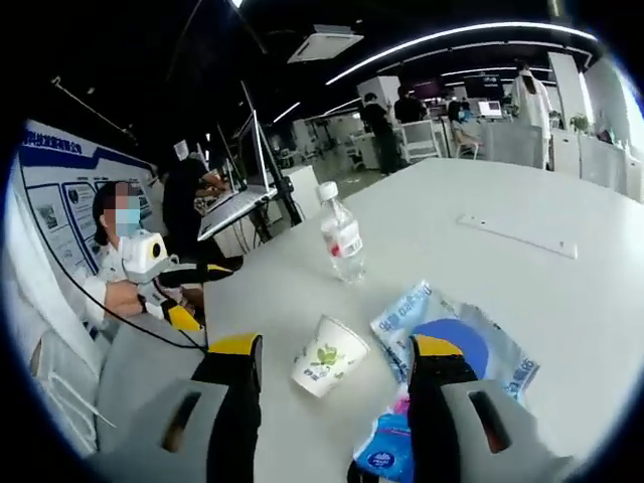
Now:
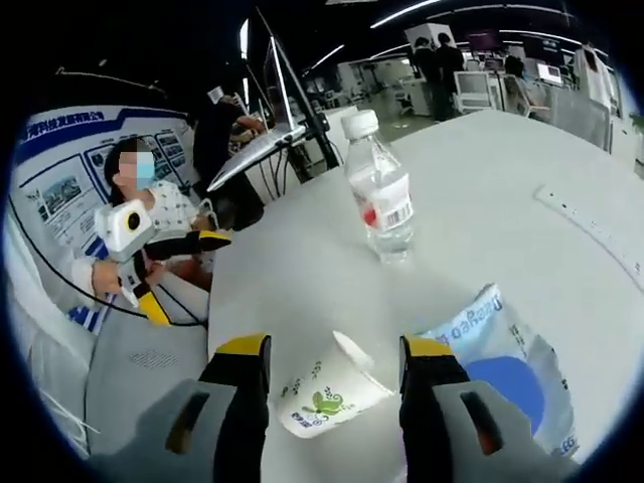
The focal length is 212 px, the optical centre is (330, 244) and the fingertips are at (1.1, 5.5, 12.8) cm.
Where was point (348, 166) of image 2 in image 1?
[320, 218]
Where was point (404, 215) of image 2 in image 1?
[356, 247]
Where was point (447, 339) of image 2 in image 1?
[397, 316]
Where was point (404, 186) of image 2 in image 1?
[355, 229]
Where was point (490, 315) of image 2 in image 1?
[424, 297]
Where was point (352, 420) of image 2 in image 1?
[346, 376]
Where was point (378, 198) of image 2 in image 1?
[340, 236]
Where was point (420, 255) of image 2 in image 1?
[370, 273]
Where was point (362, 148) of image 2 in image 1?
[328, 206]
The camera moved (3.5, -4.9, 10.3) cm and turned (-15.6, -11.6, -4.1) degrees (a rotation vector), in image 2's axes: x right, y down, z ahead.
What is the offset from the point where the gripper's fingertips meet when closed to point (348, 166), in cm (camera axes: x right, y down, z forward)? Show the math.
Same point in image 1: (320, 218)
Lens distortion: too large to triangulate
Depth by eye: about 19.5 cm
Right of the camera: about 1.7 cm
Down from the camera: about -7.5 cm
From the fingertips = (right, down, depth) - fingertips = (1.7, -7.5, 19.5) - (1.1, 5.5, 12.8) = (0.6, -13.0, 6.7) cm
Between the fingers? no
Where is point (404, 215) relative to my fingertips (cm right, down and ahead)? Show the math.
Same point in image 1: (356, 247)
Lens distortion: small
Corrected for the turn = (356, 247) rotated by (15.6, 11.6, 4.1) degrees = (405, 190)
Disparity in y = 190 - 215 = -25 px
Pixels from centre = 190 - 244 = -54 px
Depth = (focal length * move down - pixels from centre * move ahead) / disparity = (212 * (-4.9) - (-54) * 10.3) / (-25) = (-1038.8 - (-556.2)) / (-25) = -482.6 / (-25) = 19.3 cm
Right of the camera: about 7.0 cm
Down from the camera: about -2.8 cm
From the fingertips = (right, down, depth) - fingertips = (7.0, -2.8, 19.3) - (1.1, 5.5, 12.8) = (5.9, -8.3, 6.5) cm
Between the fingers? no
